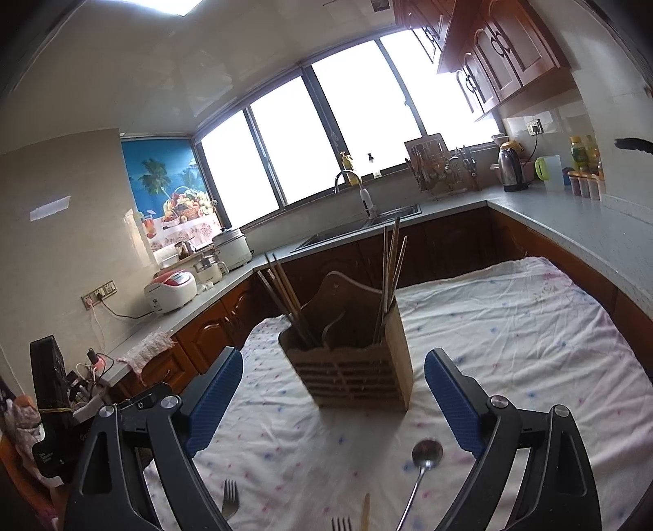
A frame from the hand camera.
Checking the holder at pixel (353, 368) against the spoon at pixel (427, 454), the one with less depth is the spoon.
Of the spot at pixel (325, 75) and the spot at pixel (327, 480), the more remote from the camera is the spot at pixel (325, 75).
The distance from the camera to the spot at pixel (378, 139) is 1.71 m.
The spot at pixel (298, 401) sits 0.38 m from the camera.
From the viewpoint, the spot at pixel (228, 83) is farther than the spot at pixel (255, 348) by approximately 0.85 m.
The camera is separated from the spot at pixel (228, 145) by 2.04 m.
